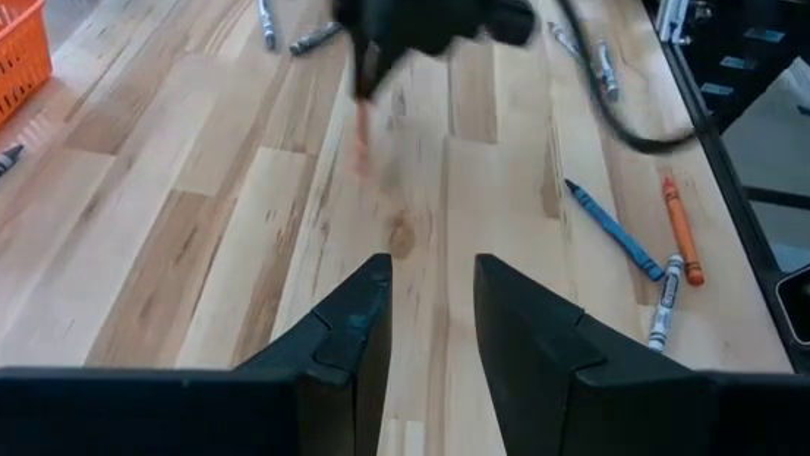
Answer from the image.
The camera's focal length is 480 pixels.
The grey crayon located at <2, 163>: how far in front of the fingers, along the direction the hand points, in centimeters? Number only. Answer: 18.7
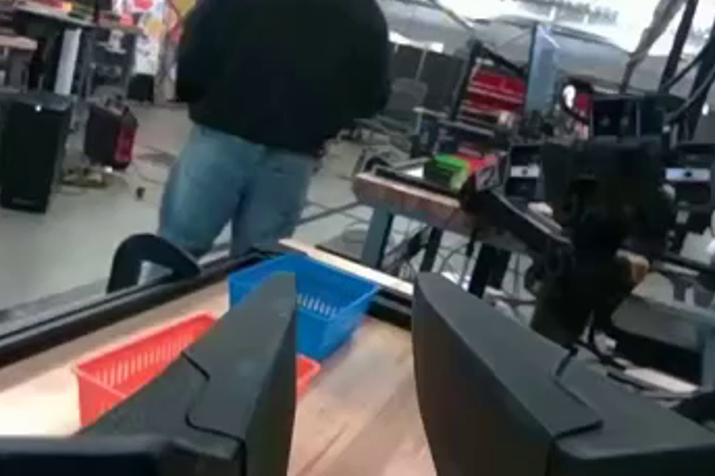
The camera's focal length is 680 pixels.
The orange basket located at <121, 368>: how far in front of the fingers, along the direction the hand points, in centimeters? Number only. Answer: 29.6
